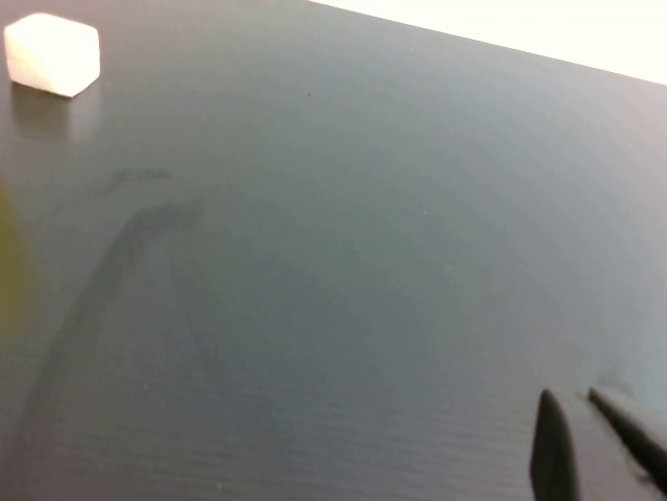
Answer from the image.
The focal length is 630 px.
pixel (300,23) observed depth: 39.9 cm
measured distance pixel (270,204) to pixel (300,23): 19.2 cm
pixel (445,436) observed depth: 19.1 cm
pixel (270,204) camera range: 25.5 cm
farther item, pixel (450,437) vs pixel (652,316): pixel (652,316)
